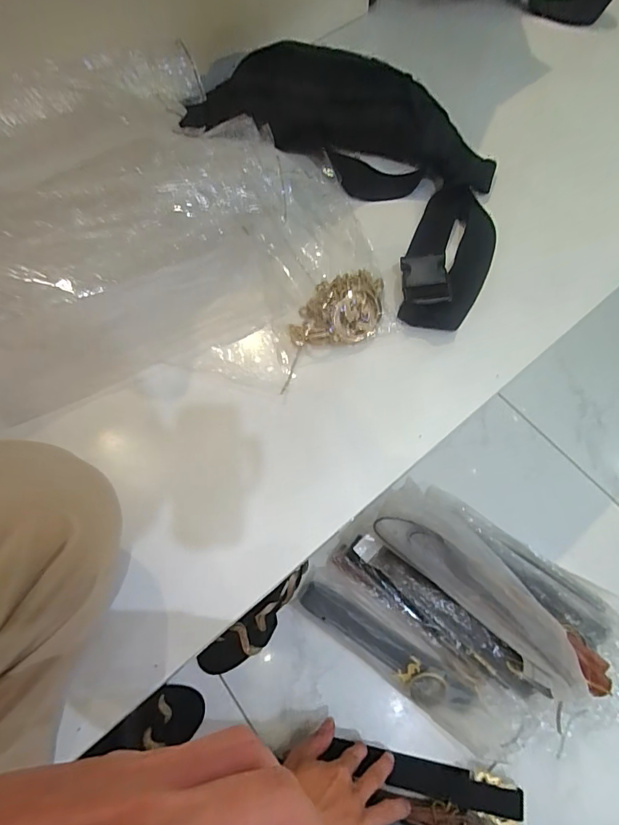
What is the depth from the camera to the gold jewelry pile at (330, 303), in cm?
41.5
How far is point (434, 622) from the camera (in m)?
0.510
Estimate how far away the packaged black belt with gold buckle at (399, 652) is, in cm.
56.0
